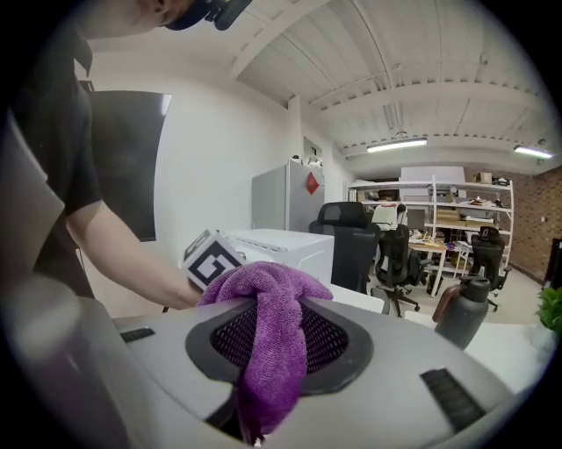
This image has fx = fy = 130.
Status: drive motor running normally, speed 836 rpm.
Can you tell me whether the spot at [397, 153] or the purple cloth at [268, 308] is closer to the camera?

the purple cloth at [268, 308]

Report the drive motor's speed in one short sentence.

The drive motor's speed is 836 rpm.

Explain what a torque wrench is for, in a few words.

Tightening bolts to a set torque

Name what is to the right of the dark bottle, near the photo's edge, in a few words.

A green plant

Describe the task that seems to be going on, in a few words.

Handling a purple cloth

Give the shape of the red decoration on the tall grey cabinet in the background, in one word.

Diamond

